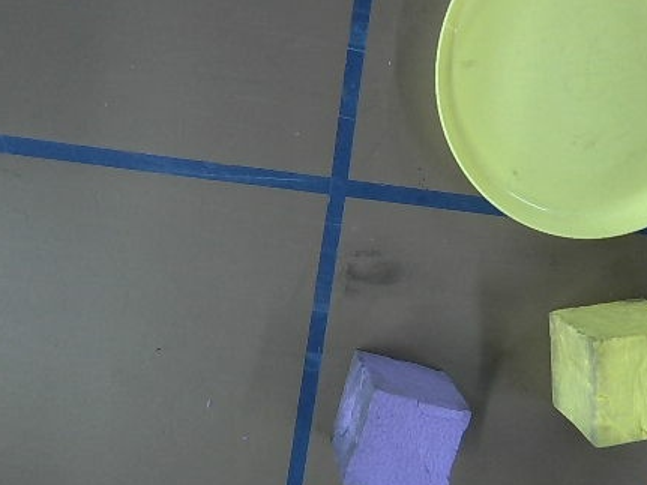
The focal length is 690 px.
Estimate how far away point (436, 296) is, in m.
0.42
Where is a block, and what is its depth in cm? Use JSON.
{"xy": [623, 356], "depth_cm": 36.9}
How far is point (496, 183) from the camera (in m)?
0.40
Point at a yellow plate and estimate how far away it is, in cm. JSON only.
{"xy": [599, 66], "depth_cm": 39.4}
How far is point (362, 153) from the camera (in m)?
0.40
